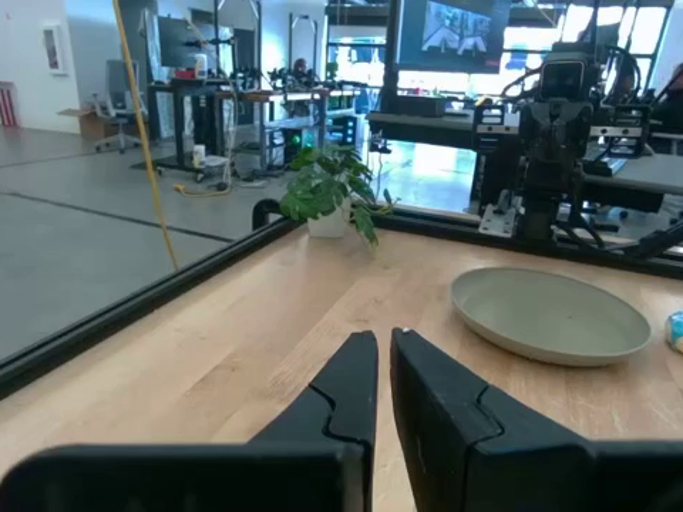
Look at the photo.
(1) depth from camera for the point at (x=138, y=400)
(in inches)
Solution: 13.6 in.
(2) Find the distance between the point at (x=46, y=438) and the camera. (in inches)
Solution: 12.0 in.
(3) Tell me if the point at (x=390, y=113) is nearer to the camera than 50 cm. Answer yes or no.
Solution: No.
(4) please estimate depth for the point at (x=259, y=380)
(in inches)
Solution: 14.8 in.
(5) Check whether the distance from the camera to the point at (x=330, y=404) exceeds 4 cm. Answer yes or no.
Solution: Yes.
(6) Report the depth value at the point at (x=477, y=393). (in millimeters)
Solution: 72 mm.
